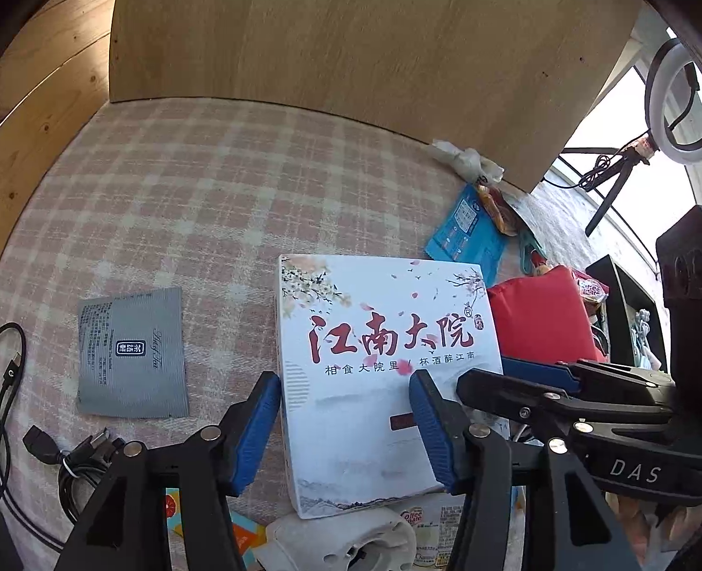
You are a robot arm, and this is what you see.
Tell me which of the spot at pixel <454, 229> and the spot at pixel <397, 144> sits nearer to the lens.

spot at pixel <454, 229>

What distance separates the wooden board at <351, 59> from the camera in millimetres? A rough figure will do. Just the number. If something is missing from the image, reply "skip".

201

Tell me how far into the scene the spot at pixel <108, 371> sits, measured from the camera. [millimetres] A rough figure will do. Just the number.

101

So how far away from us is the grey sachet in this picture in millimetres? A rough figure will do. Just the number. If something is missing from the image, reply "skip".

113

Distance of the checked tablecloth at <204, 211> from the lens in millimetres? A rough figure will do. Just the number. If something is missing from the image, reply "skip".

169

At which pixel can you see the white box, and how far away, in millimetres? If something is missing from the image, reply "skip".

<379, 358>, 120 millimeters

